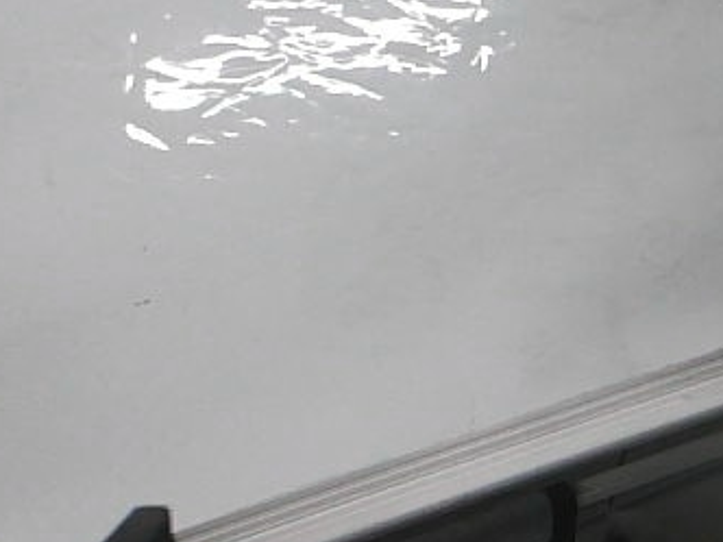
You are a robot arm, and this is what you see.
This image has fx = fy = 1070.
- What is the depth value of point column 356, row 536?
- 317 millimetres
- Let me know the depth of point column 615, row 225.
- 328 millimetres
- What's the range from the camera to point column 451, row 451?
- 326 millimetres
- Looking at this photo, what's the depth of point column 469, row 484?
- 325 millimetres
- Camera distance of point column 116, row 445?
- 297 millimetres
